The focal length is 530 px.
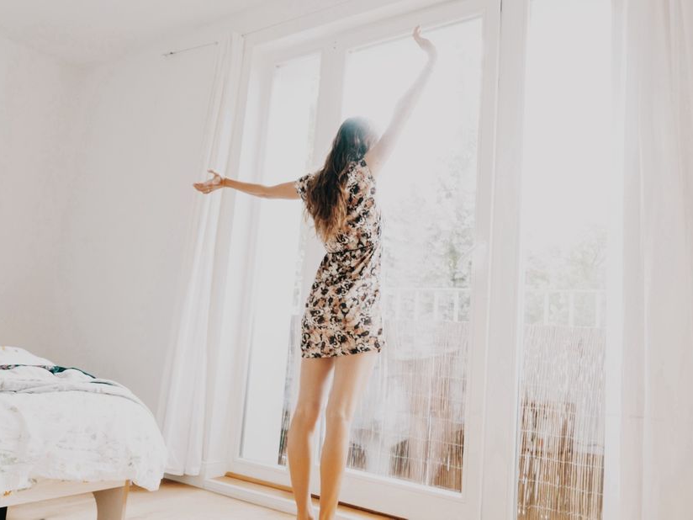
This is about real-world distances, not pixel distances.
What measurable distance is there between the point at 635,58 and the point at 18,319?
420 cm

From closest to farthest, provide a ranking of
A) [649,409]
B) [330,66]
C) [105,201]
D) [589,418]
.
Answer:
[649,409] → [589,418] → [330,66] → [105,201]

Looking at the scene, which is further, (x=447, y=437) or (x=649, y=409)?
(x=447, y=437)

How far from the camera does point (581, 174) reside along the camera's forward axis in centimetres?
211

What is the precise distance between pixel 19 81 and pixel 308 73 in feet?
7.88

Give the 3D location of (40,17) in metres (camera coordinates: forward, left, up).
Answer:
(3.69, 2.02, 1.61)

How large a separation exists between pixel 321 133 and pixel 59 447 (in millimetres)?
1861

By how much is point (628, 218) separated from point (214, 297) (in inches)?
84.2

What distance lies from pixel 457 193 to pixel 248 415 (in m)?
1.68

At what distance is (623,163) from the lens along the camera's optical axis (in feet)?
5.86

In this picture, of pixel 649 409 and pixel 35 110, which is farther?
pixel 35 110

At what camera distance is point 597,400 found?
1944 mm

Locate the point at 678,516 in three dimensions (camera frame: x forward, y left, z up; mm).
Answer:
(1494, -979, -756)

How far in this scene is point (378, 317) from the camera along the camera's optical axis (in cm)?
188

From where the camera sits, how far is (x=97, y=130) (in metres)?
4.16

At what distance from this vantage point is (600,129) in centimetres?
209

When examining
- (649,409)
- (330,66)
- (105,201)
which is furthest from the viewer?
(105,201)

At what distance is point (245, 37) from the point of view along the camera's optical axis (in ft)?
10.6

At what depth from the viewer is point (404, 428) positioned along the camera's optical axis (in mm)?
2414

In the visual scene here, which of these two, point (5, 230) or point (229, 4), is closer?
point (229, 4)

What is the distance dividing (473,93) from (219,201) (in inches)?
60.8

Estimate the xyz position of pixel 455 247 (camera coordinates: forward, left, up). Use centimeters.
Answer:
(238, -50, 6)

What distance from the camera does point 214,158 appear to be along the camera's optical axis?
3113mm
